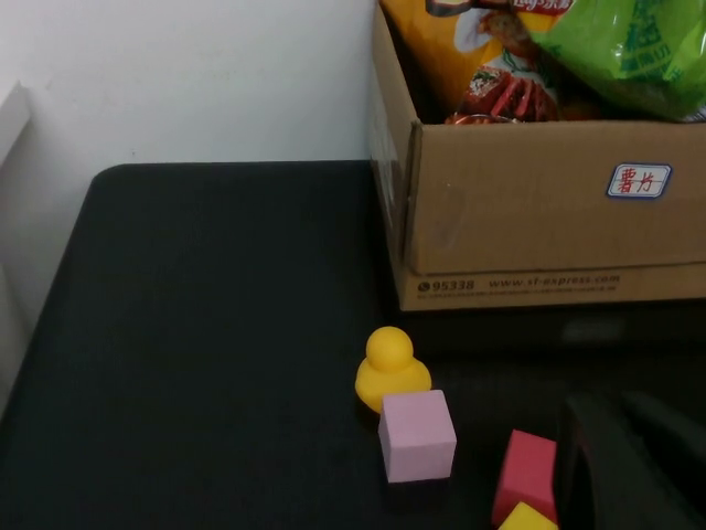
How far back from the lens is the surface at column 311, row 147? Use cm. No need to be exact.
63
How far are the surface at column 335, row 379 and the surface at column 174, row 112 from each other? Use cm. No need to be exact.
31
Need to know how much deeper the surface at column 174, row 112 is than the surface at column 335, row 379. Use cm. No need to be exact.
17
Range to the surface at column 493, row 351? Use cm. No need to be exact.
45
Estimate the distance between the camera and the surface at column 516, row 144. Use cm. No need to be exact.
38
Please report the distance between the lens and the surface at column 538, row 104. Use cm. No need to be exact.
42
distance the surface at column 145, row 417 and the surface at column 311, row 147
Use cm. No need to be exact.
32
